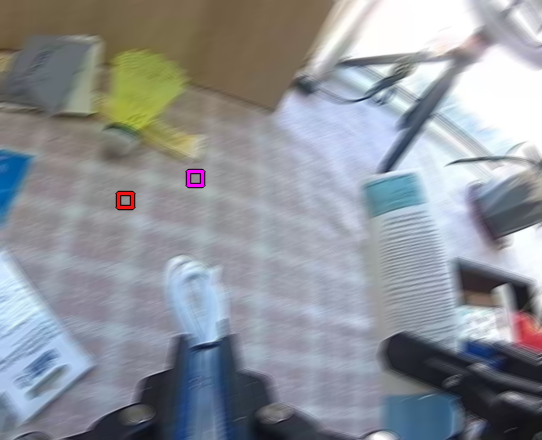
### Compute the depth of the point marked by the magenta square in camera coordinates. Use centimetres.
Roughly 27.4 centimeters.

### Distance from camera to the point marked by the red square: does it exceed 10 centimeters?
Yes.

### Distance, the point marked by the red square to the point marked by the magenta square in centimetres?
Roughly 6.2 centimeters.

